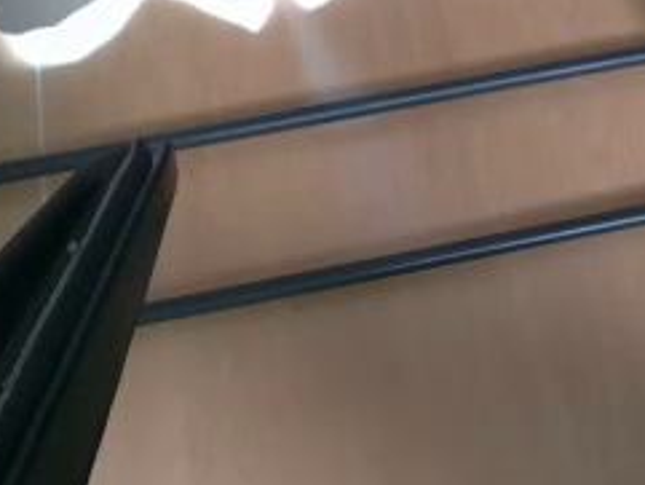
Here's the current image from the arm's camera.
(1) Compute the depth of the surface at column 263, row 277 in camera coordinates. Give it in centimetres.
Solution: Somewhere near 81.8 centimetres.
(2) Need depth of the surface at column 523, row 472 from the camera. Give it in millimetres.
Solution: Maybe 736 millimetres.
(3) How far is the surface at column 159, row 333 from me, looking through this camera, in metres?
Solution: Its depth is about 0.810 metres.
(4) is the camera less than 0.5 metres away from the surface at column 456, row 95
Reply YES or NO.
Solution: NO
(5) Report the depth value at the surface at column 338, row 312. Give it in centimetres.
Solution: I'd estimate 79.9 centimetres.
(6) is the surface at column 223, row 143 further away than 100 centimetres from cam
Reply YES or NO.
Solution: NO
